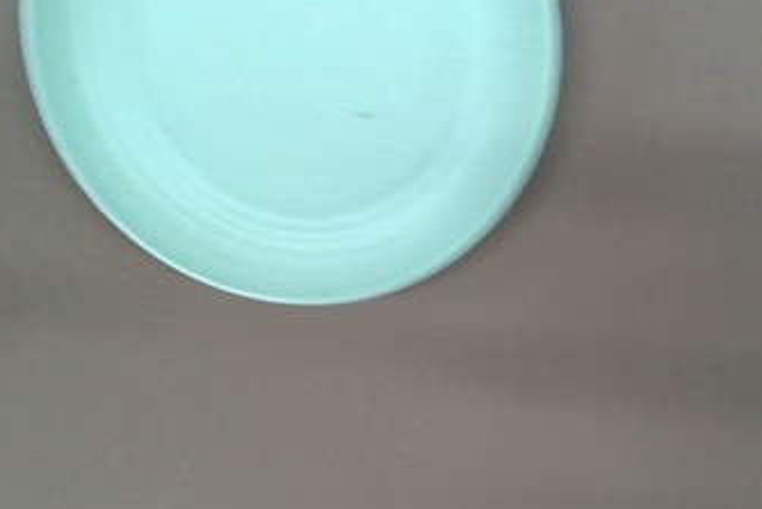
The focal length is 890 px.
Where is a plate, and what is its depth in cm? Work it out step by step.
Position in the image: (290, 12)
Edge pixels: (21, 38), (560, 38)
Span in the image = 560 - 21 = 539 px
Actual span ~ 23.0 cm
Depth = focal length * actual span / span in the image = 890 * 23.0 / 539 = 38.0 cm
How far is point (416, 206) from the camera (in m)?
0.419
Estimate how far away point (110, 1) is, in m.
0.383
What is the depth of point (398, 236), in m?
0.422
